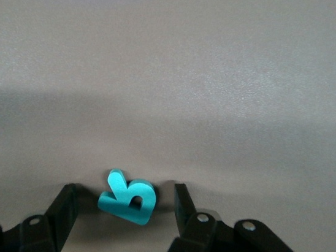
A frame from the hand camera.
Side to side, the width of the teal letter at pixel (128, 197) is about 3 centimetres.
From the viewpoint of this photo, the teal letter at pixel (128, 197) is 15 centimetres away.
